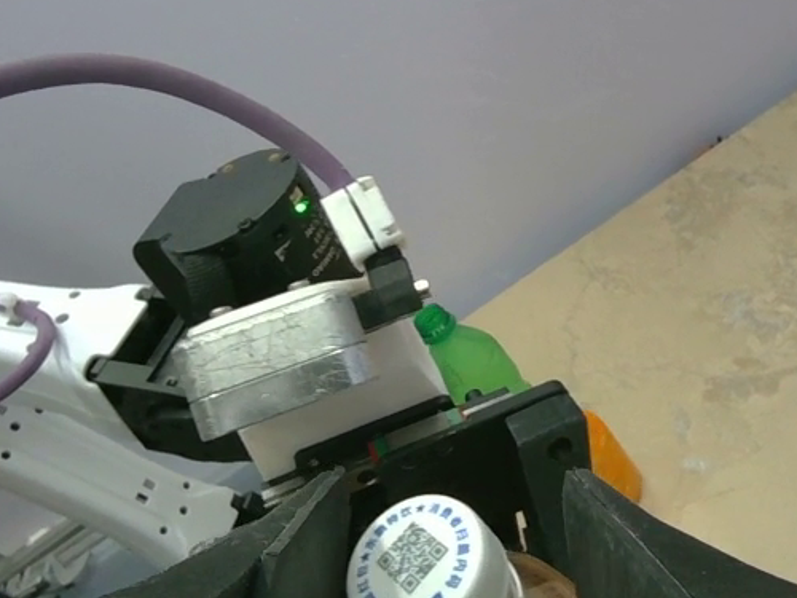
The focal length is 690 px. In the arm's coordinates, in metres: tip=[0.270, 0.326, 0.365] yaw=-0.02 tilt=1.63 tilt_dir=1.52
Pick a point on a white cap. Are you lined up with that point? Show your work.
White cap: pixel (429, 563)
Where the gripper would land if lowered vertically: below the image
Error right in the image: about 0.004 m
Error up in the image: about -0.027 m (measured parallel to the ground, though from here the point appears above the landing spot)
Image right, in the arm's axes = (cos(yaw), sin(yaw)) = (cos(-0.02), sin(-0.02)) = (1.000, -0.020)
Image up, in the arm's axes = (-sin(yaw), cos(yaw)) = (0.020, 1.000)
Move = error right * image right + error up * image up = 0.004 * (1.000, -0.020) + (-0.027) * (0.020, 1.000) = (0.003, -0.027) m
Goal = tip + move = (0.270, 0.326) + (0.003, -0.027) = (0.273, 0.299) m
Length of the move = sqrt(0.003^2 + (-0.027)^2) = 0.027 m
Lined up (within 0.02 m)? 0.027 >= 0.02, so no
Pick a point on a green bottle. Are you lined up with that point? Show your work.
Green bottle: pixel (467, 359)
Where the gripper would land if lowered vertically: below the image
Error right in the image: about -0.115 m
Error up in the image: about 0.319 m
Image right, in the arm's axes = (cos(yaw), sin(yaw)) = (cos(-0.02), sin(-0.02)) = (1.000, -0.020)
Image up, in the arm's axes = (-sin(yaw), cos(yaw)) = (0.020, 1.000)
Move = error right * image right + error up * image up = -0.115 * (1.000, -0.020) + 0.319 * (0.020, 1.000) = (-0.109, 0.321) m
Goal = tip + move = (0.270, 0.326) + (-0.109, 0.321) = (0.161, 0.647) m
Length of the move = sqrt((-0.109)^2 + 0.321^2) = 0.339 m
Lined up (within 0.02 m)? 0.339 >= 0.02, so no
